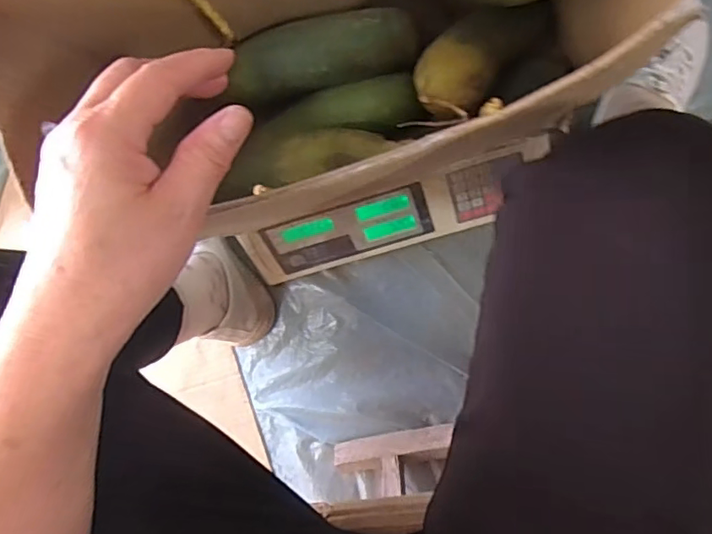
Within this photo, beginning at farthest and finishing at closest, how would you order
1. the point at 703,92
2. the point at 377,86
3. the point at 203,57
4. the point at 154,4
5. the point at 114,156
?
the point at 703,92, the point at 377,86, the point at 154,4, the point at 203,57, the point at 114,156

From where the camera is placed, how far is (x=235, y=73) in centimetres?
45.0

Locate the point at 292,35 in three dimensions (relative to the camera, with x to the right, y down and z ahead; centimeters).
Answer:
(-4.9, -17.9, 41.8)

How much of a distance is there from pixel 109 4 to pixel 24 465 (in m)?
0.286

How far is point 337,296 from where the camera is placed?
0.644 m

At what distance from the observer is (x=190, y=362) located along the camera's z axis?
69.2 centimetres

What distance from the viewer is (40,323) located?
21.1 cm

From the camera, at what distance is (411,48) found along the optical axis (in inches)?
16.55

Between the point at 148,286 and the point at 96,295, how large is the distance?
1.9 cm

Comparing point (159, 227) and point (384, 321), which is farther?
point (384, 321)

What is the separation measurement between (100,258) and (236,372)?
49.5 centimetres

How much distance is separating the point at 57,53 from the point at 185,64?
175 millimetres

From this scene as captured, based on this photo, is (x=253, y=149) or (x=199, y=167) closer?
(x=199, y=167)

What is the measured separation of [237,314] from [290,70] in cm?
28.2

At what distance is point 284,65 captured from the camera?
434 mm

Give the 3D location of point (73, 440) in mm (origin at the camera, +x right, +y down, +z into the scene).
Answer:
(-118, 72, 238)

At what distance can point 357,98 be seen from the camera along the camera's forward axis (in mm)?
447

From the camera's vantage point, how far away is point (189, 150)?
0.764 ft

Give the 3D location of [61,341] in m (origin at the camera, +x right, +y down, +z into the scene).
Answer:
(-0.111, 0.028, 0.212)

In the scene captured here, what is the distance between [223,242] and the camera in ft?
2.040

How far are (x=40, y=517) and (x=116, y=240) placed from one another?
0.124 m

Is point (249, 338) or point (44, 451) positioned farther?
point (249, 338)

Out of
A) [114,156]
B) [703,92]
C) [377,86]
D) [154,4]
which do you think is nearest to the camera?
[114,156]
